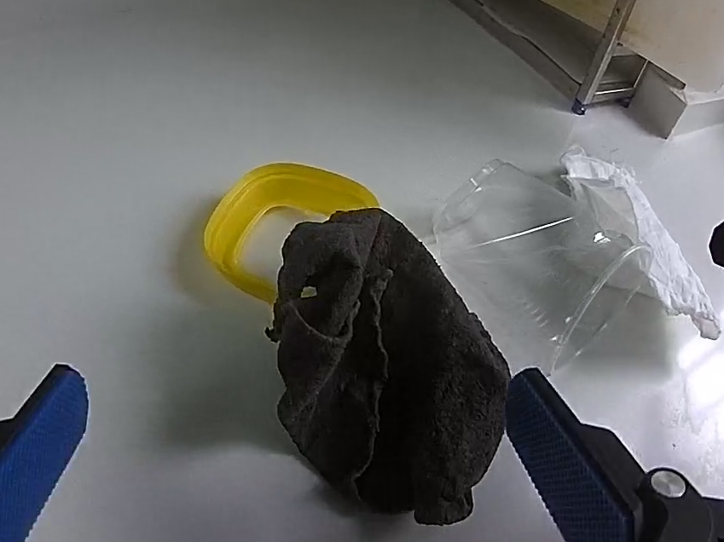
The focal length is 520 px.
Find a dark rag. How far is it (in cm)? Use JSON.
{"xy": [393, 400], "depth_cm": 17.6}
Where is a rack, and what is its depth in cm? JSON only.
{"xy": [587, 66], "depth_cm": 36.6}
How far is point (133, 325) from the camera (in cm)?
21.2
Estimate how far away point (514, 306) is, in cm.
23.6
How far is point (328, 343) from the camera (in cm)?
14.5
